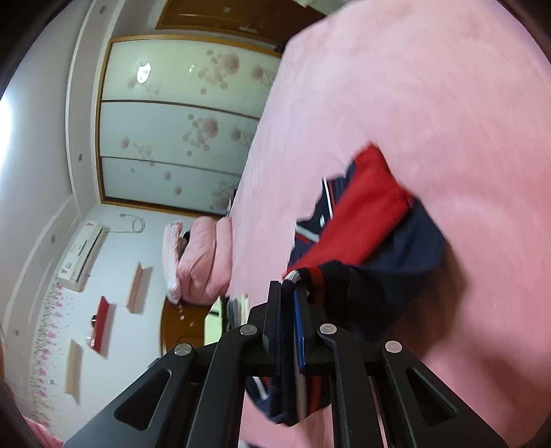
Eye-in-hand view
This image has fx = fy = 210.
**Question:** the depth at pixel (309, 325)?
**Answer:** ~0.082 m

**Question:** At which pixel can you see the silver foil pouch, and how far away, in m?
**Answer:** No silver foil pouch in this image

**Question:** Give a pixel on the jacket, and its distance along the optical axis in m.
**Answer:** (371, 213), 0.277 m

**Question:** Can the camera see the blanket right now? (Y/N)
**Answer:** Y

